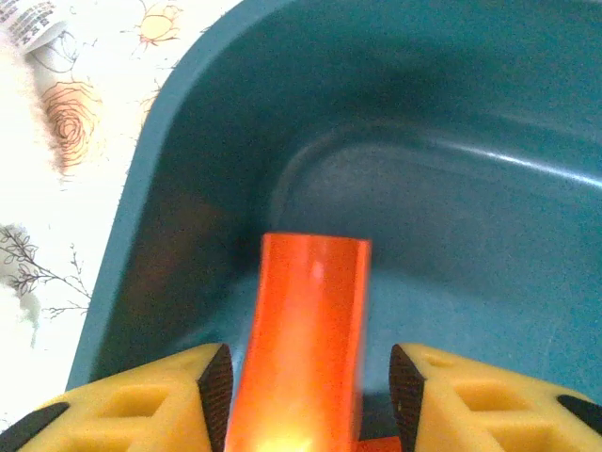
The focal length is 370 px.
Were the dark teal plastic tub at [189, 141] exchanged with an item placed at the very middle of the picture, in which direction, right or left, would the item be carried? left
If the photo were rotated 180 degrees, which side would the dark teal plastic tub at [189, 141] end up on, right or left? right
